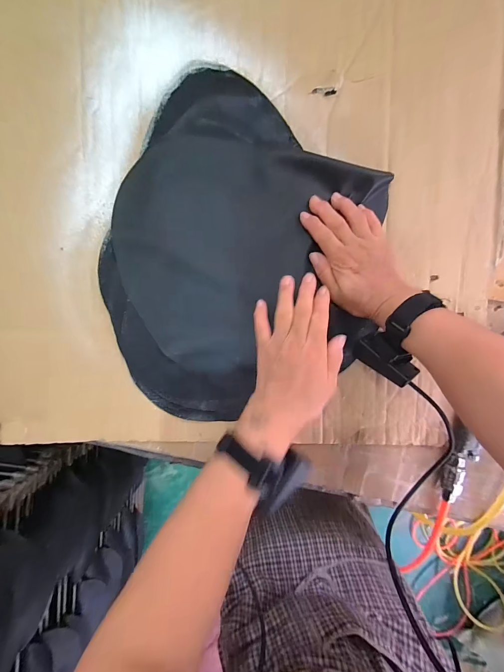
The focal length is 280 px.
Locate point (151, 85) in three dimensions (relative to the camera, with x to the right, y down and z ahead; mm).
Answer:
(-129, -323, 366)

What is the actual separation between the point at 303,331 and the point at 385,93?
0.319m

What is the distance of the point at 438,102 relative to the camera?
1.119ft

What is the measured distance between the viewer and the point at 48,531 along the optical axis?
1.723ft

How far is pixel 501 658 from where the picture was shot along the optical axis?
3.288ft

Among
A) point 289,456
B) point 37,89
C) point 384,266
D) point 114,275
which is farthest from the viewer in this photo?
point 37,89

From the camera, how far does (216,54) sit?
1.176 ft

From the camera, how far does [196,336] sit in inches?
14.45

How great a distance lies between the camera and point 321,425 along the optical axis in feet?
1.254

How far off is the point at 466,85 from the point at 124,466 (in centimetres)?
106.0

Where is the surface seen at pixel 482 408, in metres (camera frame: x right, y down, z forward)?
(0.183, 0.058, 0.225)

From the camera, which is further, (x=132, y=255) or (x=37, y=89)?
(x=37, y=89)

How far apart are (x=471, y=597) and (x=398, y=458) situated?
1266 mm

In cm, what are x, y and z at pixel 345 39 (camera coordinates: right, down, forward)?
(11.5, -36.3, 34.6)

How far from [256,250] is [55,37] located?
1.674 feet

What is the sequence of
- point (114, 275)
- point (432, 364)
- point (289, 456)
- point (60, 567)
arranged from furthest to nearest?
point (60, 567) → point (114, 275) → point (289, 456) → point (432, 364)

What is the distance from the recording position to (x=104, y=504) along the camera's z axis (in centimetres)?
72.9

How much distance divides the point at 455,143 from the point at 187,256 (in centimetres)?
35.3

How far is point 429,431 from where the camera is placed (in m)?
0.375

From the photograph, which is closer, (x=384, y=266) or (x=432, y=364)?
(x=432, y=364)

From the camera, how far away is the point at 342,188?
351mm

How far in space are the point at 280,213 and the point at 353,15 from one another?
0.822ft

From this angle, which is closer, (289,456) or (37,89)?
(289,456)
